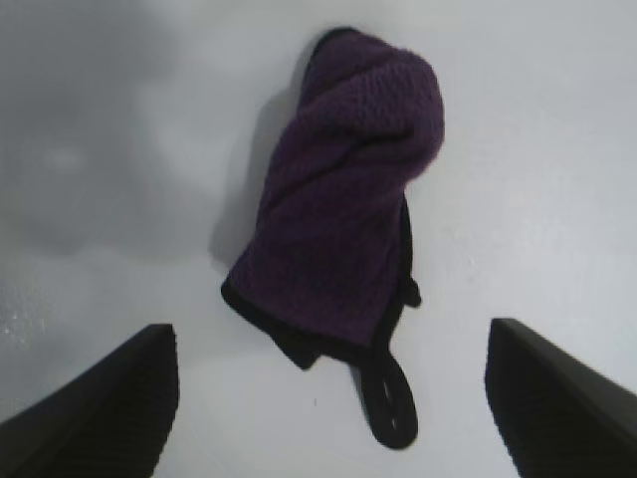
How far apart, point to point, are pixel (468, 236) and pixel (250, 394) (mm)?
103
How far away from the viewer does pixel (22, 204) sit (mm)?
195
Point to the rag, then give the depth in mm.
(348, 209), 150 mm
